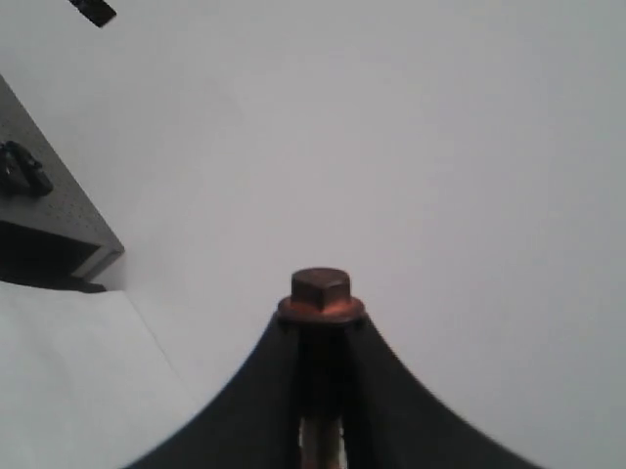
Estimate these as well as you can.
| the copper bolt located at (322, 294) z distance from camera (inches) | 4.0 |
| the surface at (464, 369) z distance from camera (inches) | 27.9 |
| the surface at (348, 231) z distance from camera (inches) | 31.1 |
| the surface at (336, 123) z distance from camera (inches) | 32.7 |
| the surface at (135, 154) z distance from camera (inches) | 36.1 |
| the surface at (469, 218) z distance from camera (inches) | 29.6 |
